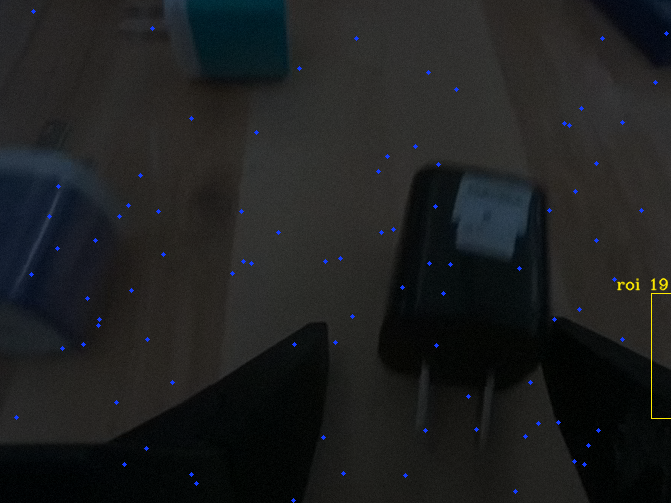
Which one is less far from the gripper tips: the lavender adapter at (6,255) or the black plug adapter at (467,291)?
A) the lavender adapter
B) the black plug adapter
B
